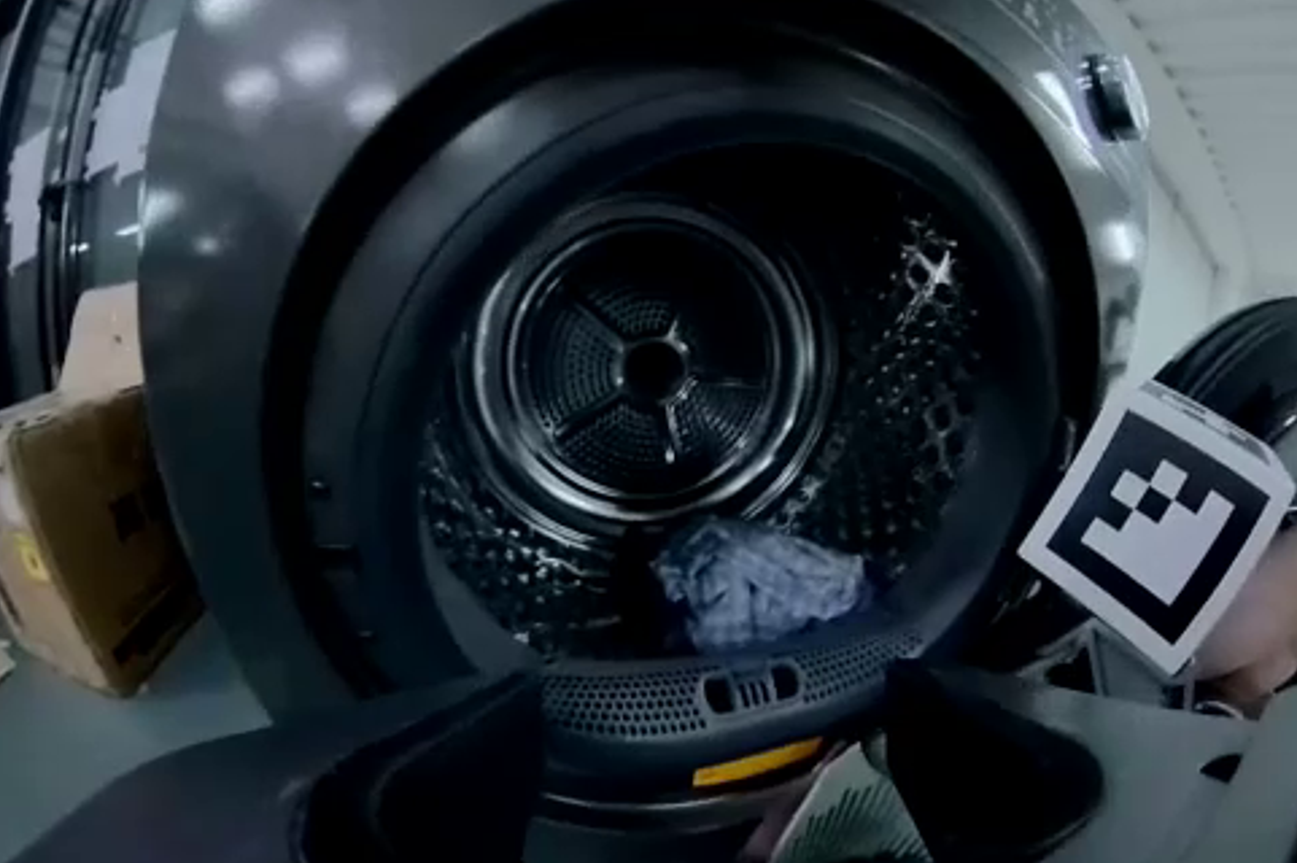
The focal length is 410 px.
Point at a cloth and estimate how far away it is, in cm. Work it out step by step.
Location: (748, 583)
Endpoints: (671, 598), (846, 554)
Size in the image = sqrt((846 - 671)^2 + (598 - 554)^2) = 180 px
Actual size: about 20.9 cm
Depth = focal length * actual size / size in the image = 410 * 20.9 / 180 = 47.6 cm
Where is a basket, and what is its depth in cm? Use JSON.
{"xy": [850, 815], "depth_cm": 29.9}
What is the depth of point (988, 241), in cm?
16.8
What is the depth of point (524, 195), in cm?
10.8
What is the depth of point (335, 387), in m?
0.109
